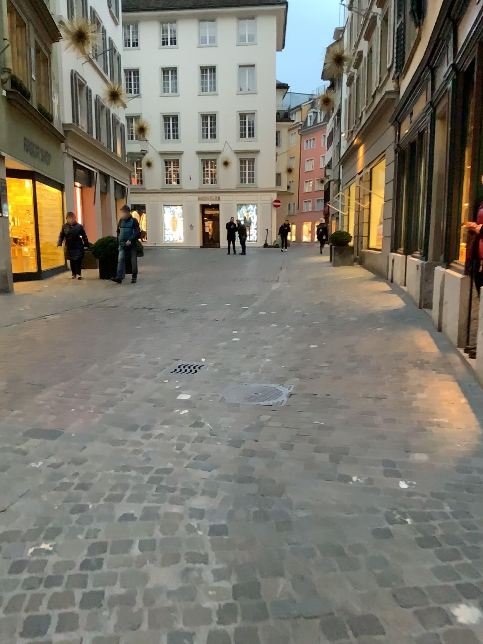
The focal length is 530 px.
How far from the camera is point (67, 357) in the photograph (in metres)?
4.97

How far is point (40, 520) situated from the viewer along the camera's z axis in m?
2.32

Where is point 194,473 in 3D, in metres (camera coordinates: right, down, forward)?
(-0.24, 0.80, 2.72)

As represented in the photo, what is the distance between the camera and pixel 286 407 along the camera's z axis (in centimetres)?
364

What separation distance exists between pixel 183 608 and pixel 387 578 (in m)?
0.71

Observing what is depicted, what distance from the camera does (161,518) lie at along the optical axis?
2.30 m

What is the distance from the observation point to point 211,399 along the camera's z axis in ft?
12.6

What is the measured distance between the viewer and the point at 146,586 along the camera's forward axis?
1.88 meters

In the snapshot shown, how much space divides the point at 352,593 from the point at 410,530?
1.51 ft

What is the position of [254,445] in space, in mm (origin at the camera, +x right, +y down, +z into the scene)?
(78, 742, 3039)

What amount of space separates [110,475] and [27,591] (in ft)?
2.80

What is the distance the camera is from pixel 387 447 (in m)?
2.95

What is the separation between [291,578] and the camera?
1896mm

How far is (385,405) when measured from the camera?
363 centimetres

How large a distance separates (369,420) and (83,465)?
68.5 inches

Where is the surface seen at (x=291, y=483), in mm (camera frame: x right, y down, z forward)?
(249, 814, 2588)

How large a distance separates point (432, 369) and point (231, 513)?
106 inches

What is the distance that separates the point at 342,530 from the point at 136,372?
2.71 m
